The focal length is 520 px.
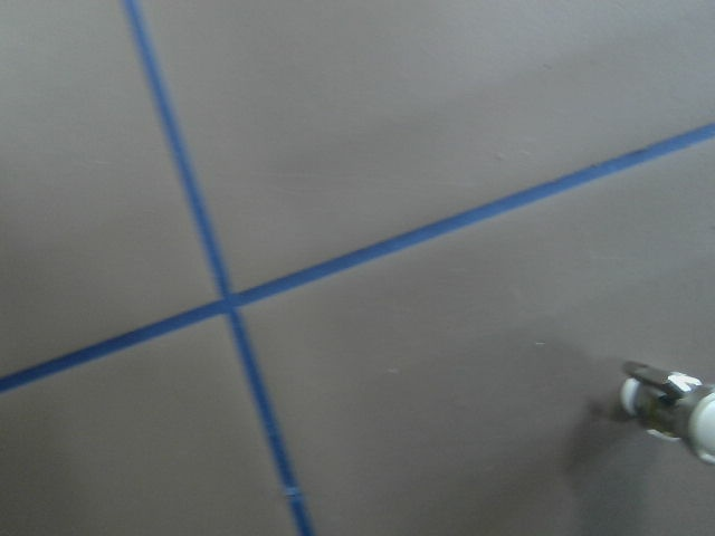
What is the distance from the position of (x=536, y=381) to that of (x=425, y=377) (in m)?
0.076

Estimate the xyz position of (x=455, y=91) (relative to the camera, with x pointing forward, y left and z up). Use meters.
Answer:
(0.363, -0.068, 0.126)

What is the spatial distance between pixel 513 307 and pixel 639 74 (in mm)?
187

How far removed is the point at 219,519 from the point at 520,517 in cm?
20.3

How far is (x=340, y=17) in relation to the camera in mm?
365

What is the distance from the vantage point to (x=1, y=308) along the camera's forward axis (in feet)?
1.169

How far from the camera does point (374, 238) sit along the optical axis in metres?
0.358

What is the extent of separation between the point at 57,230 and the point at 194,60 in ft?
0.498

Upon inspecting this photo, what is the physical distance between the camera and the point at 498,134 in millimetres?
361

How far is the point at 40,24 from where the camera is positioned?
0.365 meters

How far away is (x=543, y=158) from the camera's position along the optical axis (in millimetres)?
360

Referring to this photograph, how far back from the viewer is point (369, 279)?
357mm

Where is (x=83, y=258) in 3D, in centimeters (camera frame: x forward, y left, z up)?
(35.8, 18.9, 0.9)

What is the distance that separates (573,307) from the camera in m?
0.356

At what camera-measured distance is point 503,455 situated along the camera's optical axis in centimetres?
35.2

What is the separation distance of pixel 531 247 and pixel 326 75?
7.30 inches

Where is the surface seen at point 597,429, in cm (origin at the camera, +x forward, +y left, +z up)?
(35.2, -16.2, -10.8)

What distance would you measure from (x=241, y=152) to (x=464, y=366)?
0.698 feet
